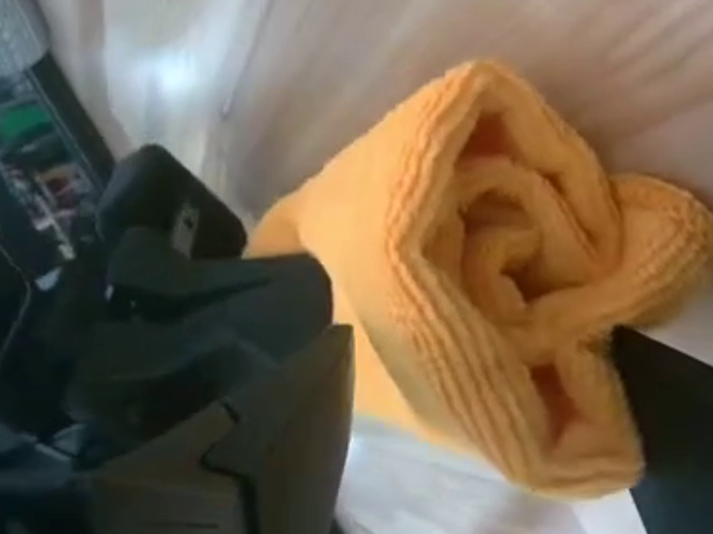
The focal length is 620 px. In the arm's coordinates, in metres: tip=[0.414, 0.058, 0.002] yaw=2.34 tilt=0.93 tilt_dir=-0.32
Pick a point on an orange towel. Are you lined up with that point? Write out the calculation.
Orange towel: pixel (497, 249)
Spot straight below the gripper: (471, 346)
Gap right in the picture ≈ -0.002 m
Gap up in the picture ≈ 0.020 m
Picture right, in the arm's axes = (cos(yaw), sin(yaw)) = (cos(2.34), sin(2.34)) = (-0.696, 0.718)
Picture up, in the arm's axes = (-sin(yaw), cos(yaw)) = (-0.718, -0.696)
Move = gap right * picture right + gap up * picture up = -0.002 * (-0.696, 0.718) + 0.020 * (-0.718, -0.696) = (-0.013, -0.015) m
New position = tip + move = (0.414, 0.058) + (-0.013, -0.015) = (0.401, 0.043) m
Length of the move = sqrt((-0.013)^2 + (-0.015)^2) = 0.01985 m
Lined up (within 0.02 m)? 0.01985 < 0.02, so yes
